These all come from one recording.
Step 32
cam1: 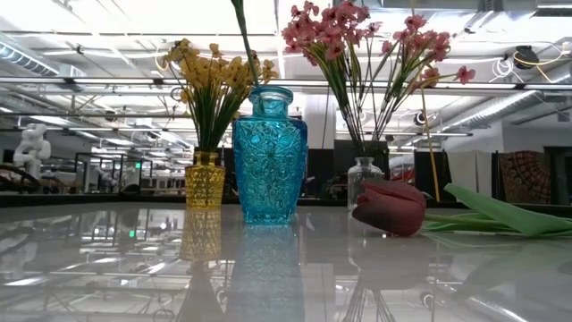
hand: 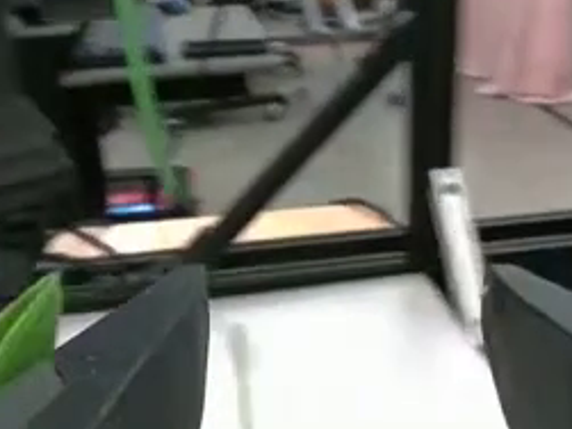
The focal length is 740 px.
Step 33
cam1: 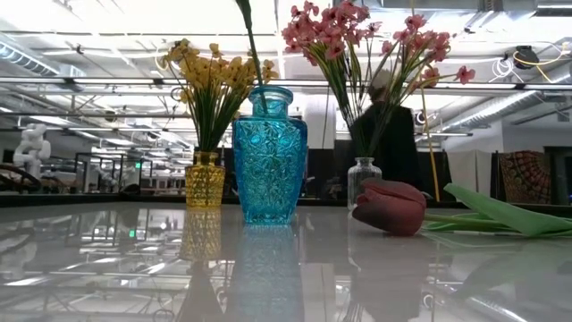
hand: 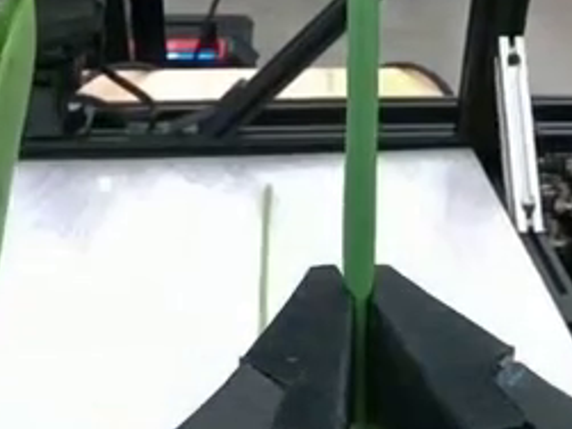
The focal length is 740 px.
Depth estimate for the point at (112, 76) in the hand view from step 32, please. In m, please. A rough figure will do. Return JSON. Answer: {"value_m": 1.3}
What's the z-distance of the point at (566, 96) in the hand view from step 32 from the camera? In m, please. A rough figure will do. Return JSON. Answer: {"value_m": 4.0}
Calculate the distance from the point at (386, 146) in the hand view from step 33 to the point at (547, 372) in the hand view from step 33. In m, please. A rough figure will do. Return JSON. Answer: {"value_m": 0.3}
